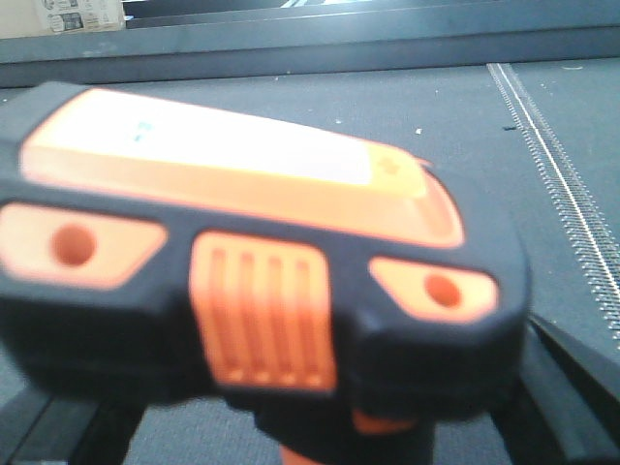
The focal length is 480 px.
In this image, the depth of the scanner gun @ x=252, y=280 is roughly 0.06 m.
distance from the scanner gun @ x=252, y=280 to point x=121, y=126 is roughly 0.03 m
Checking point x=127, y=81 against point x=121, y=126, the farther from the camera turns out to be point x=127, y=81.
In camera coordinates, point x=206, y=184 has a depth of 0.06 m.
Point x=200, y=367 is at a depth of 0.08 m.
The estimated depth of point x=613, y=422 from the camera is 0.08 m.
